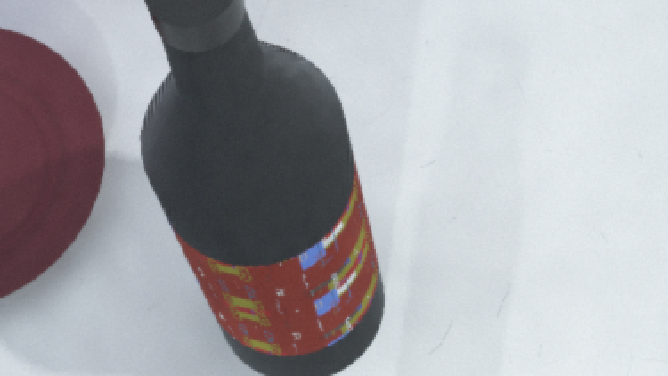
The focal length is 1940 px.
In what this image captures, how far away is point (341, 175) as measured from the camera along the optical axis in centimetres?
70.6

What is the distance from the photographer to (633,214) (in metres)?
0.877

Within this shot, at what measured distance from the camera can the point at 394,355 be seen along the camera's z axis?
863 mm

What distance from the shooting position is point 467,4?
0.926 m

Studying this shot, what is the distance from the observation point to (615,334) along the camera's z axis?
0.857m

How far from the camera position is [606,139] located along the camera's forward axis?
893 millimetres
